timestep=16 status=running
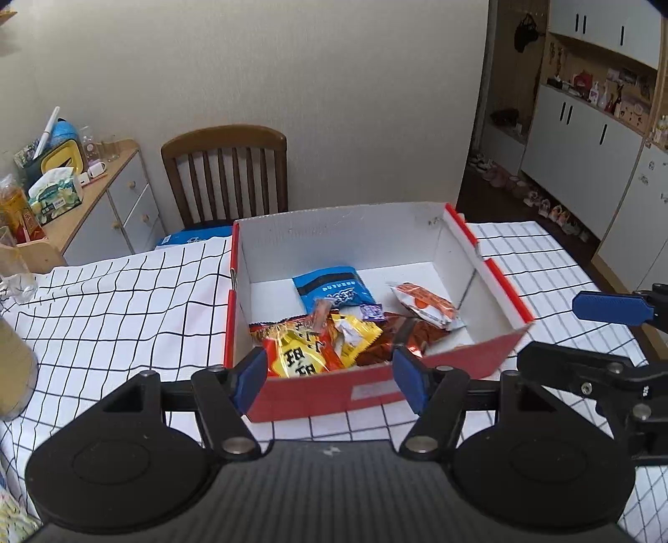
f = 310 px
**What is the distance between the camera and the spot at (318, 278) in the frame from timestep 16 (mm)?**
about 397 mm

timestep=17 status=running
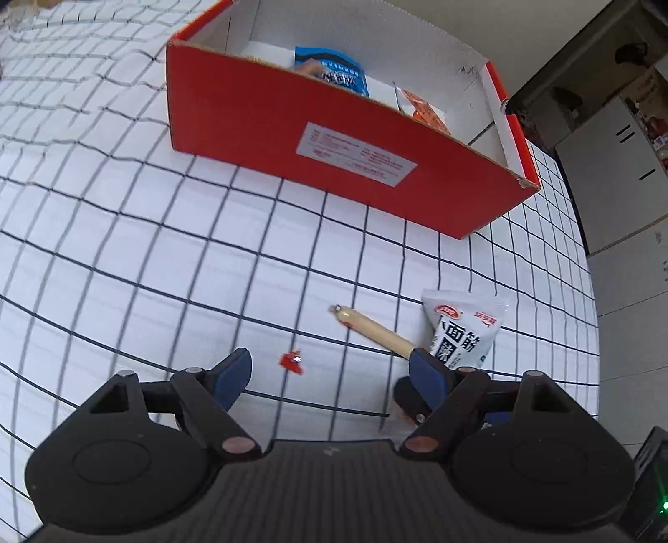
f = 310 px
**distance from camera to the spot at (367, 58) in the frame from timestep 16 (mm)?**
about 841 mm

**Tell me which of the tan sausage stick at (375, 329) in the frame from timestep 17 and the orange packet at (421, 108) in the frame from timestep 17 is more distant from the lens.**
the orange packet

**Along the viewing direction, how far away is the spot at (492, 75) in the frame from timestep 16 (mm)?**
about 2114 mm

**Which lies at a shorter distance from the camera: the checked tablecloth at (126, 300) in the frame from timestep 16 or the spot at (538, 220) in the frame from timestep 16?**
the checked tablecloth at (126, 300) in the frame from timestep 16

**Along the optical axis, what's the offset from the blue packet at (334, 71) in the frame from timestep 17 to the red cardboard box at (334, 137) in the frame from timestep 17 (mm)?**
about -85 mm

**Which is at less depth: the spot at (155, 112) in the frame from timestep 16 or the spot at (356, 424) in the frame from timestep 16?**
the spot at (356, 424) in the frame from timestep 16

